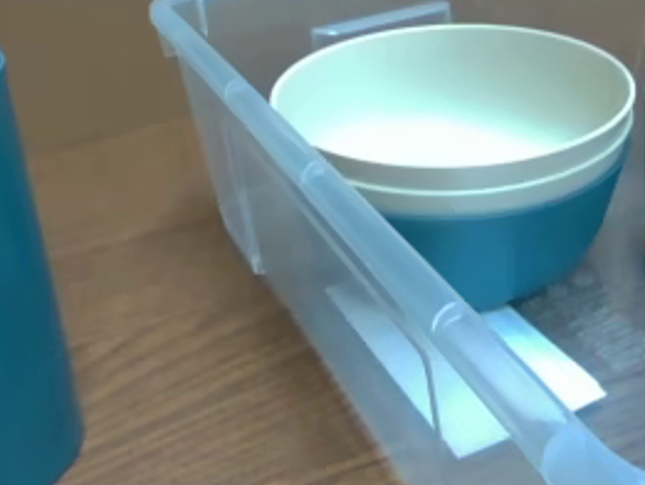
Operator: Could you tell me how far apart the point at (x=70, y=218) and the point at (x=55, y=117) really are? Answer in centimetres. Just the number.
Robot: 11.5
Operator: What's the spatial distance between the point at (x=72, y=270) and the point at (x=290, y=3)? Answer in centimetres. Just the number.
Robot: 19.7
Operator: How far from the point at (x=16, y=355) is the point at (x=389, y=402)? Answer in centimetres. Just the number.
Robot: 13.5
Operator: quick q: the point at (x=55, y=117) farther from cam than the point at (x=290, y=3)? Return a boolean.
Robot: true
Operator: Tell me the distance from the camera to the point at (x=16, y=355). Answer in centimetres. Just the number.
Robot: 28.9
